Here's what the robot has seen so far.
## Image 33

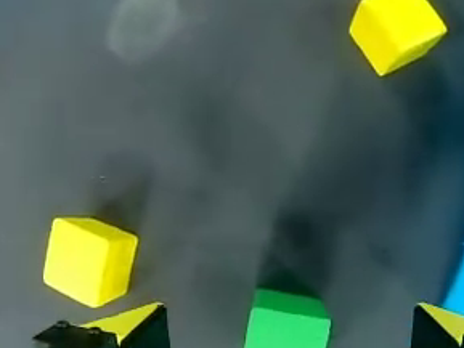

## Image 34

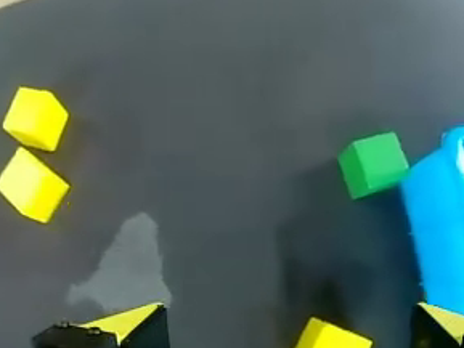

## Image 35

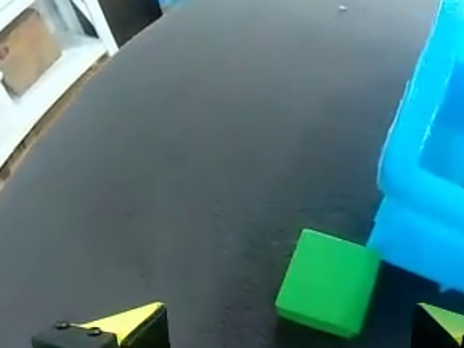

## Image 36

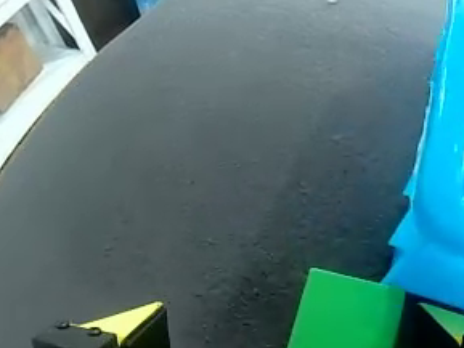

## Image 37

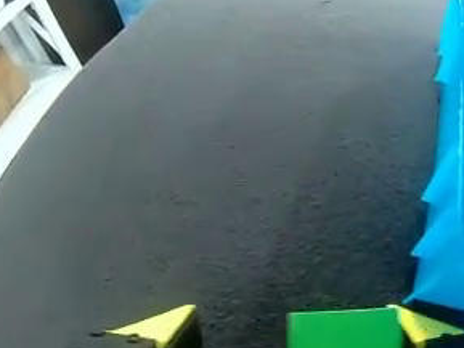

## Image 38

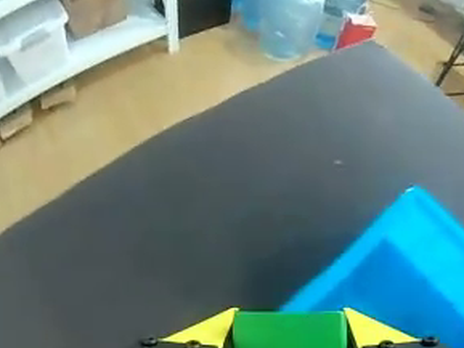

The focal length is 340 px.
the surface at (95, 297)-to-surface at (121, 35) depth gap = 43.9 in
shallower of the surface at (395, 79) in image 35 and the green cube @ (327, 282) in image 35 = the green cube @ (327, 282) in image 35
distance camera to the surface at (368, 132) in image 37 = 5.5 in
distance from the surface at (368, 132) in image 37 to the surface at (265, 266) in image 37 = 2.9 in
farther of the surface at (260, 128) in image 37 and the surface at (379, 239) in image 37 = the surface at (260, 128) in image 37
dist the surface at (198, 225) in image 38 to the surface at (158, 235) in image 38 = 1.4 in
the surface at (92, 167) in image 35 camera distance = 7.4 in
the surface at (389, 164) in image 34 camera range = 7.1 in
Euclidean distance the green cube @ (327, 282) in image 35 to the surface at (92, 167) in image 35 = 5.8 in
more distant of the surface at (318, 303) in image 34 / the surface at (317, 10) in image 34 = the surface at (317, 10) in image 34
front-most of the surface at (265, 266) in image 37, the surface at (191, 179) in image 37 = the surface at (265, 266) in image 37
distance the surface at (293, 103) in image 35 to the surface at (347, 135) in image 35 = 1.5 in
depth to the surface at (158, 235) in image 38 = 11.4 in
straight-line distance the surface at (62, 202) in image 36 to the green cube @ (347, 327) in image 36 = 5.7 in
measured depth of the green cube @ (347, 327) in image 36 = 3.2 in
